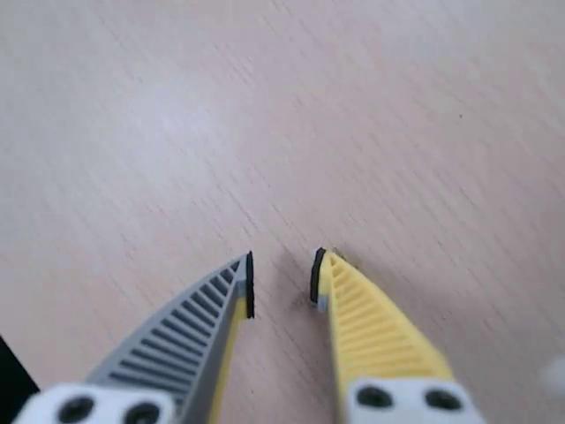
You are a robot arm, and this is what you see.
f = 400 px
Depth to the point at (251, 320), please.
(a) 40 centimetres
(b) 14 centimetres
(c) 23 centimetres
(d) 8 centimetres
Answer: (b)
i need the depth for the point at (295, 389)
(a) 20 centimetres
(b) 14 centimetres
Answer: (b)
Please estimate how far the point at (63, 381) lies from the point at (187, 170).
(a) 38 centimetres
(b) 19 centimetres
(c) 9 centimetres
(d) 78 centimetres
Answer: (c)
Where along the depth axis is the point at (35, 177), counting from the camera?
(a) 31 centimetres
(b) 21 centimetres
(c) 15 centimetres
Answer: (c)
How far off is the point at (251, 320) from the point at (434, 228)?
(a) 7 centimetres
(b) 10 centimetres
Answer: (a)
